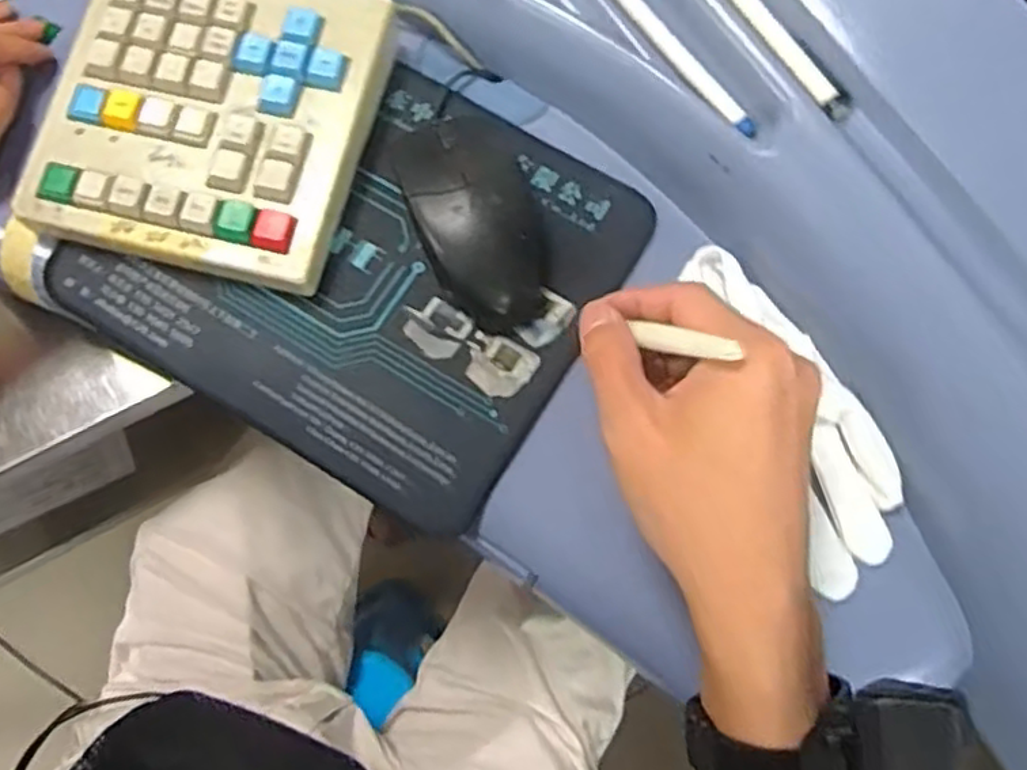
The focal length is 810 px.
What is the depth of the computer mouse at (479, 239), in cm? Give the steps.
Edges: (438, 120), (522, 329)
Physical span ≈ 11.0 cm
Apparent span = sqrt((522 - 438)^2 + (329 - 120)^2) = 225 px
Depth = focal length * physical span / apparent span = 810 * 11.0 / 225 = 39.6 cm
